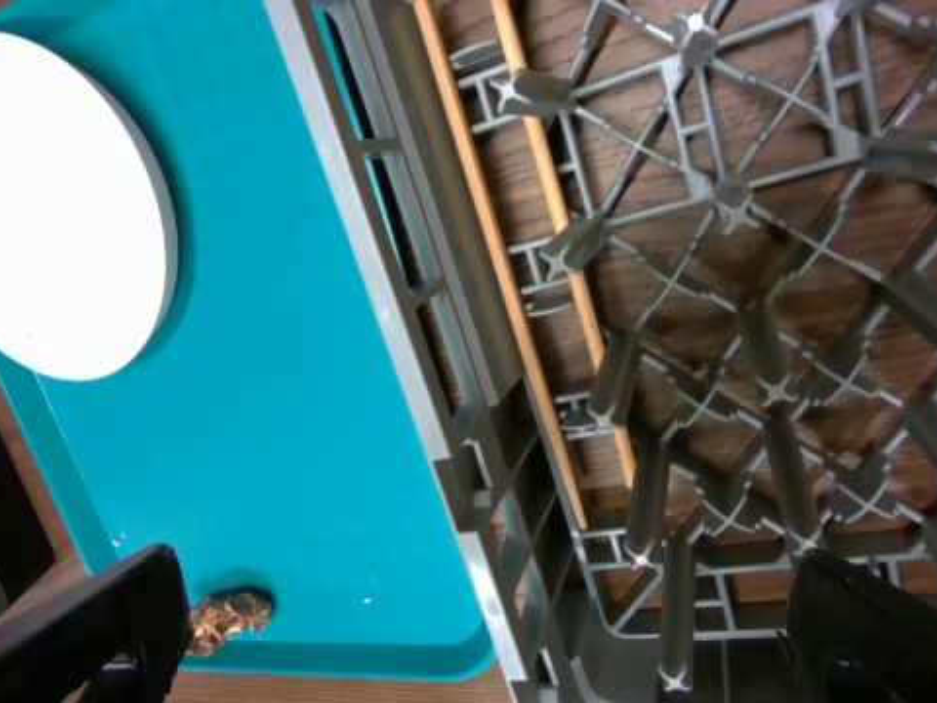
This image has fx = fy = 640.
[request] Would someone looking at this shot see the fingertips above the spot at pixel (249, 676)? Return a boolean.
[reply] True
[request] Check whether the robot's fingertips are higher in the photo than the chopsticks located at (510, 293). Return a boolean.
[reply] False
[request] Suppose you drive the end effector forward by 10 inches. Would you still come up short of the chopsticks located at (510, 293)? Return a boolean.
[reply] False
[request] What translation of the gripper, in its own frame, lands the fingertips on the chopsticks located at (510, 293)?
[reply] 0.4 inches to the right / 0.8 inches down / 7.4 inches forward
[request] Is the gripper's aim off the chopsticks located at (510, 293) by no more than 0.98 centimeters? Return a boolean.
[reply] False
